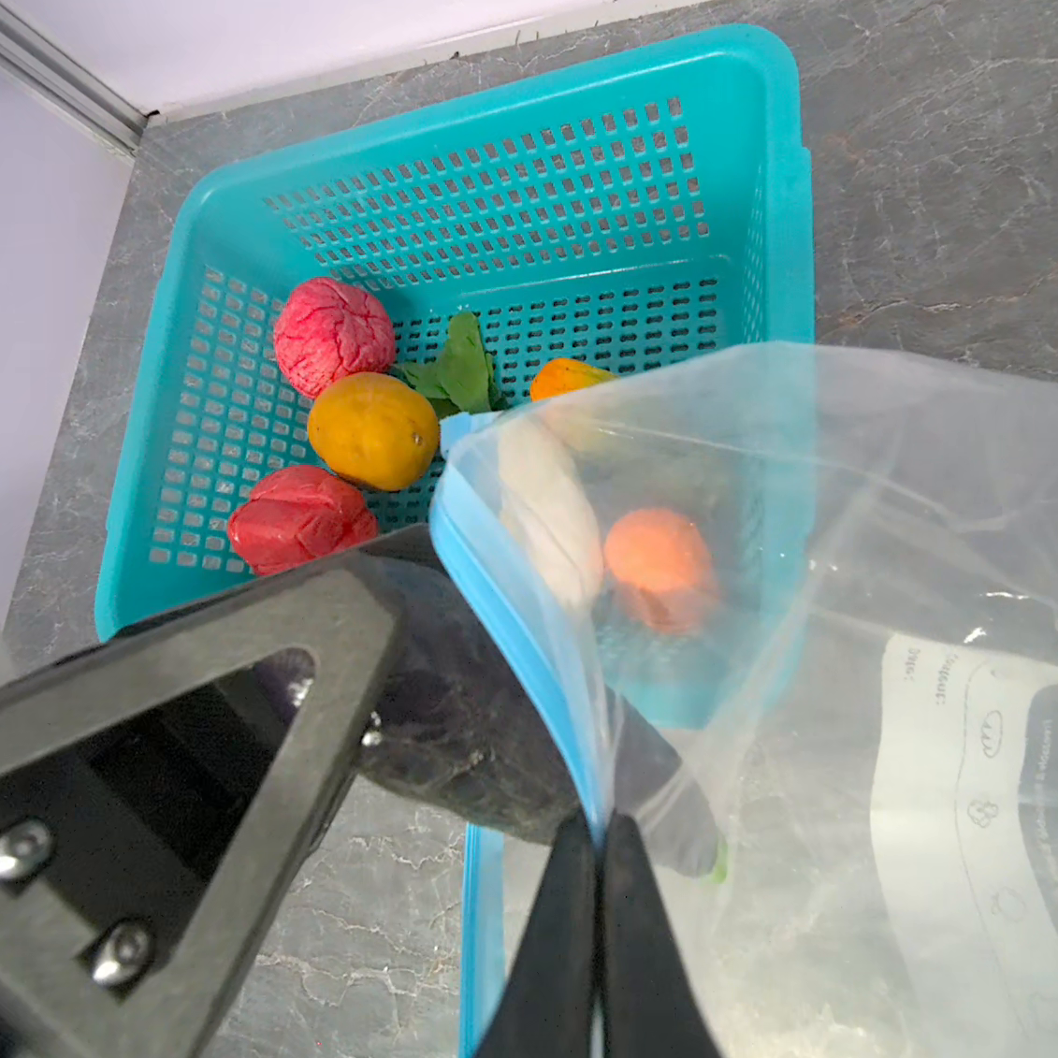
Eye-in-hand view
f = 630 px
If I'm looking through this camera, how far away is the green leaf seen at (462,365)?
Approx. 394 mm
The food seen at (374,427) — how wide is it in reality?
Approx. 72 mm
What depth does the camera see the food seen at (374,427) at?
Approx. 350 mm
